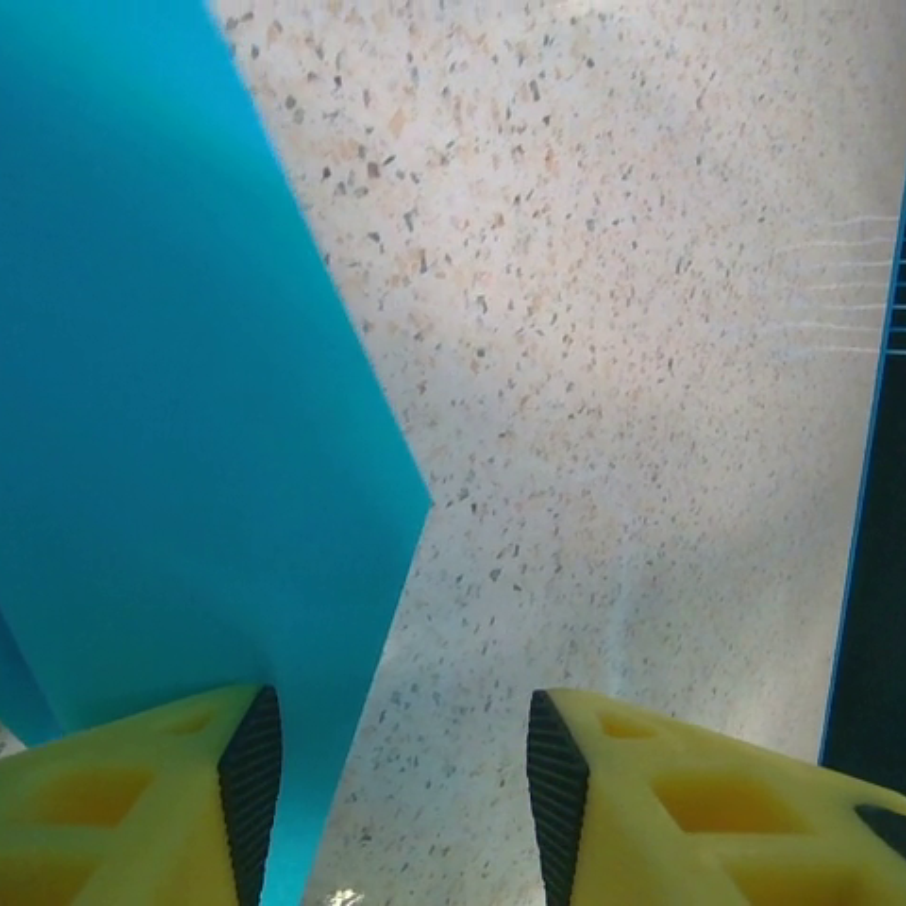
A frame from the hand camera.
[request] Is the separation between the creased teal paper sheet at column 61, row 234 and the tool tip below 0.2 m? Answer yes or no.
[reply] yes
